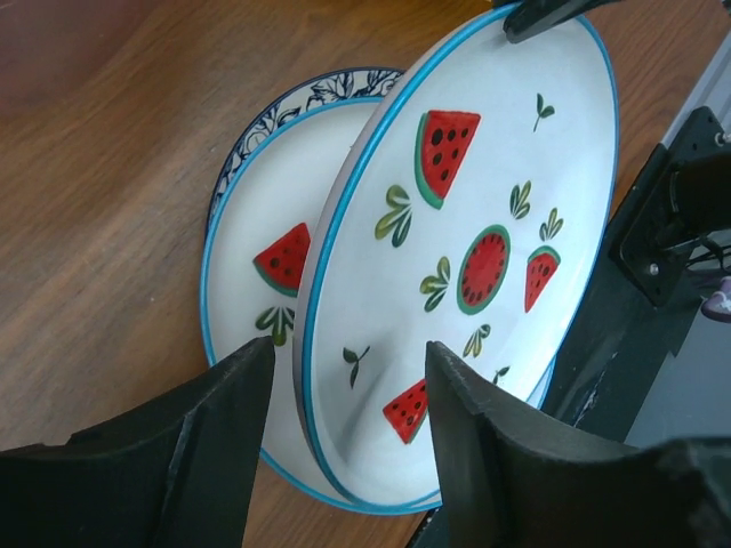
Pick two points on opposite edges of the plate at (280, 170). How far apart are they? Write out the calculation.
Actual size ~ 18.6 cm
Opposite edges: (279, 473), (306, 82)
Size in the image = sqrt((306 - 279)**2 + (473 - 82)**2) = 392 px
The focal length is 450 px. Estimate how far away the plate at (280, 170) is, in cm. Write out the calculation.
Distance = focal length * actual size / size in the image = 450 * 18.6 / 392 = 21.4 cm
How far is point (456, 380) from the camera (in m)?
0.105
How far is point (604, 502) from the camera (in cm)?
4.5
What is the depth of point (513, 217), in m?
0.192
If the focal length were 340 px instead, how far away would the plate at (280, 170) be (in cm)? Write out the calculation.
Distance = focal length * actual size / size in the image = 340 * 18.6 / 392 = 16.1 cm
